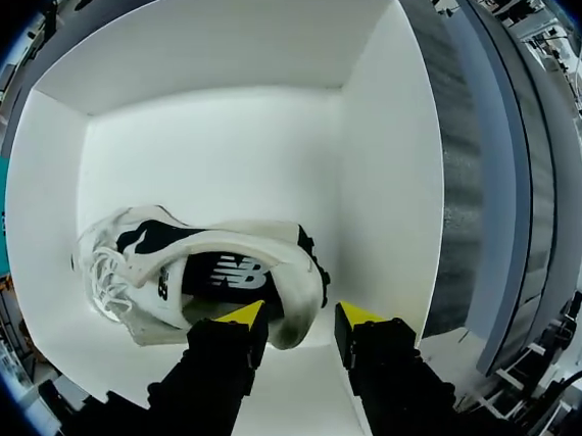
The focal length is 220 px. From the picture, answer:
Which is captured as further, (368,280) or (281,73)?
(281,73)

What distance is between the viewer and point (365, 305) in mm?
149

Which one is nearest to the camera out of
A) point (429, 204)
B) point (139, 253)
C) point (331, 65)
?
point (429, 204)

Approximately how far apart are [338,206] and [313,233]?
36 millimetres

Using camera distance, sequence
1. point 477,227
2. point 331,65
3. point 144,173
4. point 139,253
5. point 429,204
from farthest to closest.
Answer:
point 477,227 → point 144,173 → point 331,65 → point 139,253 → point 429,204

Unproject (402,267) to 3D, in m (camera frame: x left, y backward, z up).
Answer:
(-0.060, -0.103, -0.026)

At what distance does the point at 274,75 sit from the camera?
0.188 m

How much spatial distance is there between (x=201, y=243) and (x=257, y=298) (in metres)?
0.077

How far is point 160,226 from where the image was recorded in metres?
0.165

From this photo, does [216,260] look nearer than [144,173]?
Yes

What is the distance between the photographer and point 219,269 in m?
0.177

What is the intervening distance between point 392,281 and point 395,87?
117 millimetres

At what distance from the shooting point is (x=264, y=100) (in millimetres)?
208

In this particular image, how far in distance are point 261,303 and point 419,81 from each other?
0.144 m

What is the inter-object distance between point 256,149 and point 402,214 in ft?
0.511

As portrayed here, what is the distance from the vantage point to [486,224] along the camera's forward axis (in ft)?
0.762

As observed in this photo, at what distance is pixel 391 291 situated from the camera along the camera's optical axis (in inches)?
4.44

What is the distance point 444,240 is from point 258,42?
0.991ft

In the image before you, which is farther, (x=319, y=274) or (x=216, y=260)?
(x=216, y=260)

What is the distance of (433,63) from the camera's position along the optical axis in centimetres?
21.7

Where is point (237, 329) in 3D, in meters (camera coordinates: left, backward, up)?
(0.023, -0.080, -0.046)

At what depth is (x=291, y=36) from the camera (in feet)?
0.413

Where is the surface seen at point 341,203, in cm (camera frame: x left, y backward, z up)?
(-5.1, -21.2, 1.4)
